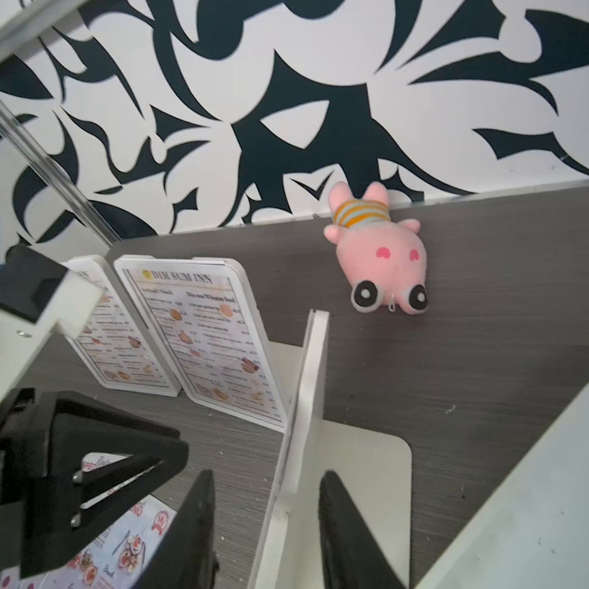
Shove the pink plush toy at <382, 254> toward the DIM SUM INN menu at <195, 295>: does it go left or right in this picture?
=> left
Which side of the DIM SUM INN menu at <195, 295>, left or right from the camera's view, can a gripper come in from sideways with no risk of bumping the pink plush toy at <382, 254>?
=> left
